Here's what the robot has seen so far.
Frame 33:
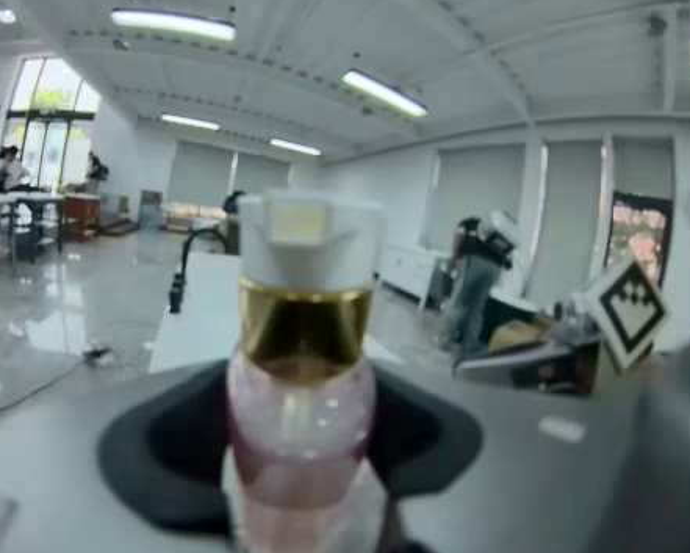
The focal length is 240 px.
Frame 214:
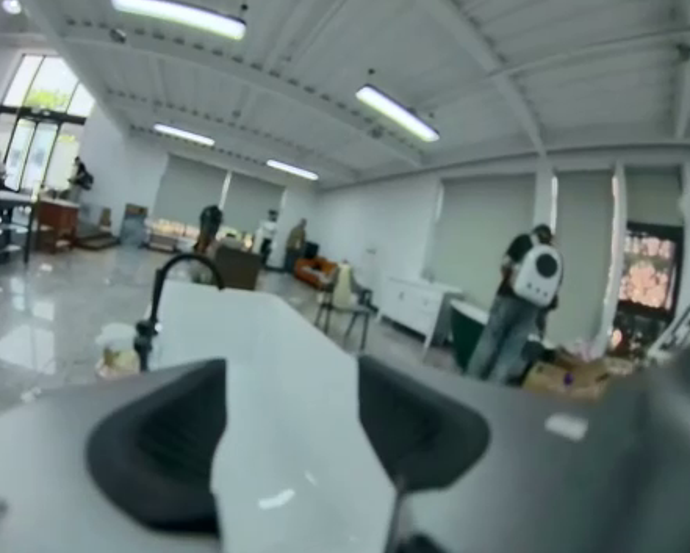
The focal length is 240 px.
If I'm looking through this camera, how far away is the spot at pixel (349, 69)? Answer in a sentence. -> The spot at pixel (349, 69) sits about 1.98 m away.
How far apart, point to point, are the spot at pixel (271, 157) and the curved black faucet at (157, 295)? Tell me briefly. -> Around 4.70 m, point to point.
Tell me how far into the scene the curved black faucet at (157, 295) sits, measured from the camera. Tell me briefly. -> 0.57 m from the camera.
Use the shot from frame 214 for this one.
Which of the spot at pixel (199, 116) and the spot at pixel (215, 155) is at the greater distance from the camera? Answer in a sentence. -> I think the spot at pixel (215, 155).
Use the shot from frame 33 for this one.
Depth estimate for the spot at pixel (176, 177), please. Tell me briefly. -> Roughly 3.92 m.
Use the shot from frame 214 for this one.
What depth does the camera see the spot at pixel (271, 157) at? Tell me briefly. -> 4.38 m, roughly.
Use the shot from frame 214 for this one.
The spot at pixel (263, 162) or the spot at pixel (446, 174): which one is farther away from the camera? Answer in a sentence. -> The spot at pixel (263, 162) is further away.
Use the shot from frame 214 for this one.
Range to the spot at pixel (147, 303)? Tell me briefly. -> About 1.85 m from the camera.
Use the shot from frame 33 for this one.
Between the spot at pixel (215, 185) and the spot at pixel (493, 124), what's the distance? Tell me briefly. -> Somewhere around 5.28 m.
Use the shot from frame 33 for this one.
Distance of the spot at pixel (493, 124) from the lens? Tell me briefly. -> Somewhere near 2.76 m.
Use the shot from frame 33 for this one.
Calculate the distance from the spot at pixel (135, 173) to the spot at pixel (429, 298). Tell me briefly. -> 6.15 m
